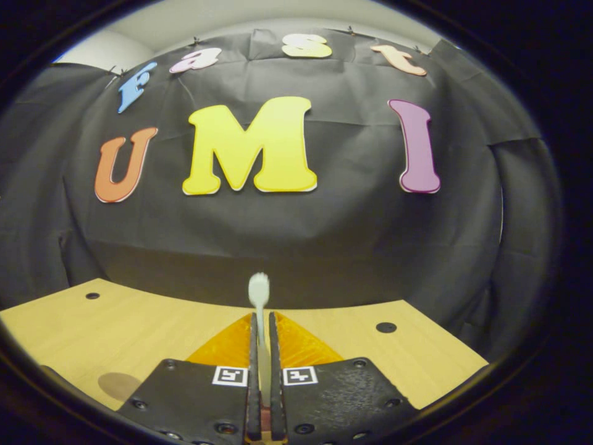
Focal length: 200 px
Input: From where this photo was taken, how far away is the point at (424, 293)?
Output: 49.0cm
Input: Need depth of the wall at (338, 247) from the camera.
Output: 47.4cm
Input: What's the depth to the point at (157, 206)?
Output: 45.6cm
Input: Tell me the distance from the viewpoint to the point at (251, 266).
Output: 47.8cm
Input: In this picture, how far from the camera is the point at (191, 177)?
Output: 47.4cm
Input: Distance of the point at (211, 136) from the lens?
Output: 47.2cm
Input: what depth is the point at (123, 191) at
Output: 45.3cm
